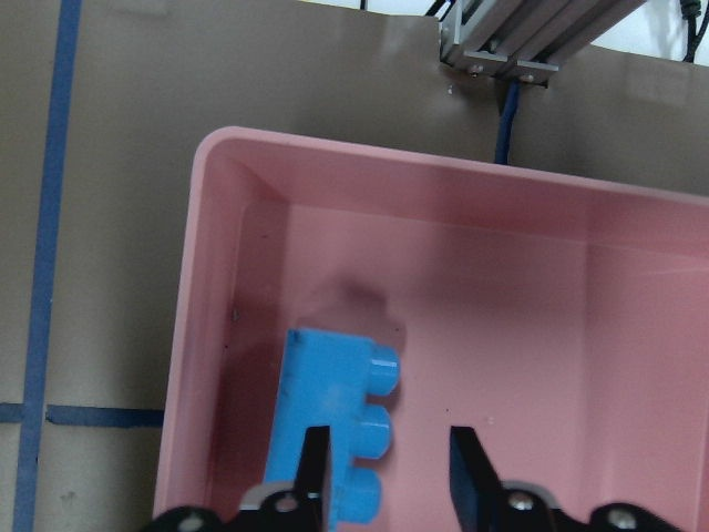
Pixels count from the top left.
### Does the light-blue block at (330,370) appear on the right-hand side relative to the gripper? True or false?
false

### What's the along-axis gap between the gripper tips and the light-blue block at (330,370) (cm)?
8.7 cm

